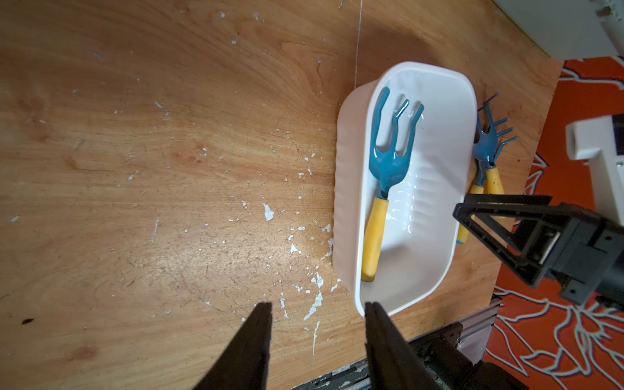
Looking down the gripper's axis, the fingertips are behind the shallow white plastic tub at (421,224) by 19.5 cm.
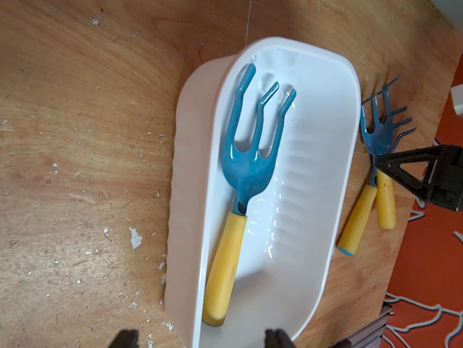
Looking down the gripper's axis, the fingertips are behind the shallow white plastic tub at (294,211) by 19.3 cm.
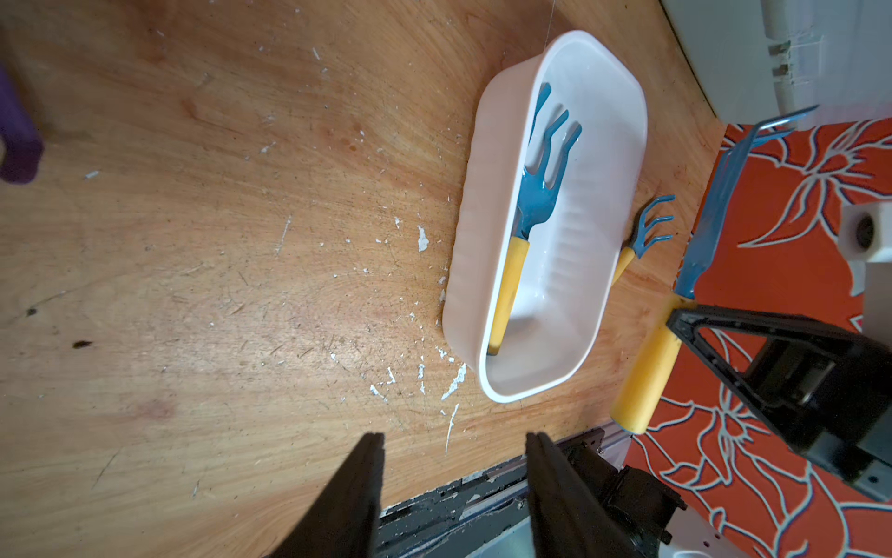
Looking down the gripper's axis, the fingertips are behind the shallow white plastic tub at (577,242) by 23.4 cm.
